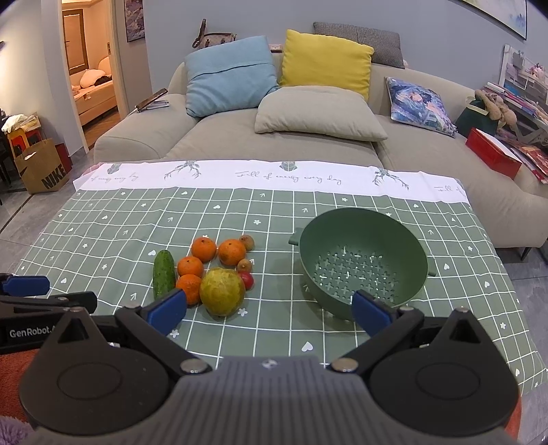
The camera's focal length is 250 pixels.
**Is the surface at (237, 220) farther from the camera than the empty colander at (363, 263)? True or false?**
true

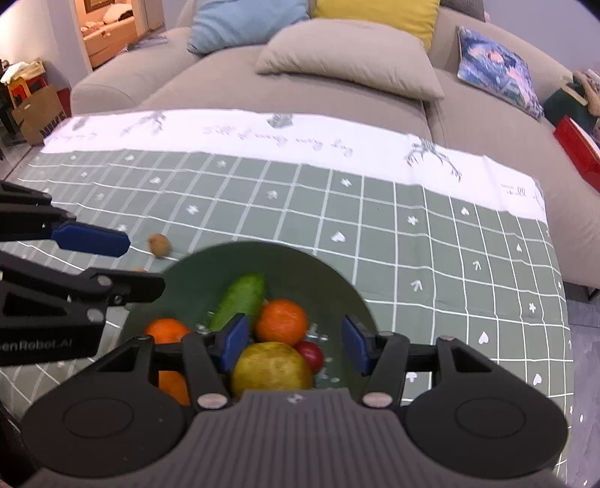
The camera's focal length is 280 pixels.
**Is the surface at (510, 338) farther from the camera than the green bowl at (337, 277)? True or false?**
true

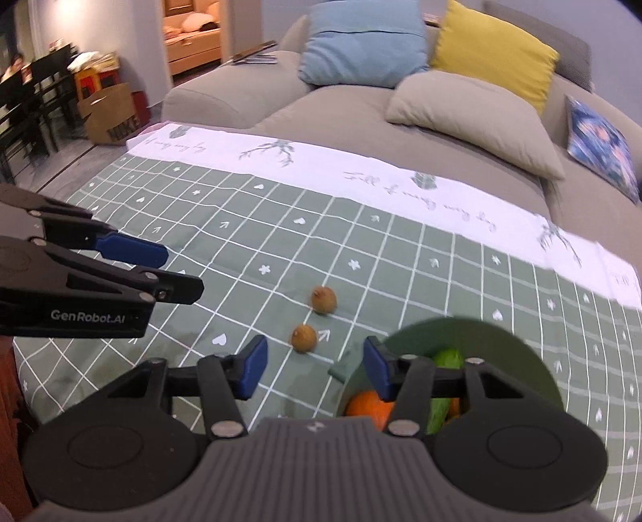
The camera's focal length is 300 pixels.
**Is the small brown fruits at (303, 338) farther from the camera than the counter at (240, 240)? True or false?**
false

